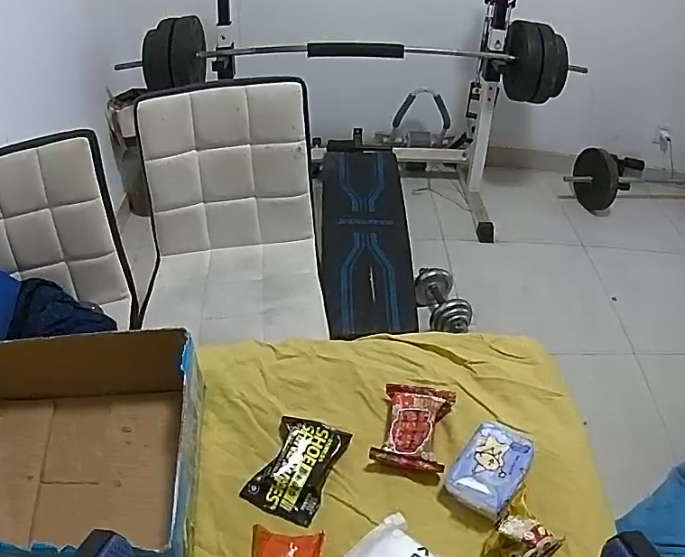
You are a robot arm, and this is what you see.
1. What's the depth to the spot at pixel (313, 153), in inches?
89.4in
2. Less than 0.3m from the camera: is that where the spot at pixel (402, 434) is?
no
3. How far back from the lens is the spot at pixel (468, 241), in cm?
212.5cm
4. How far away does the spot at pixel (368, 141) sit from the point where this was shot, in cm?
239.8cm
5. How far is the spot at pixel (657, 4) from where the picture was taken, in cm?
194.4cm
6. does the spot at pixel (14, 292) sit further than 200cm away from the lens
no
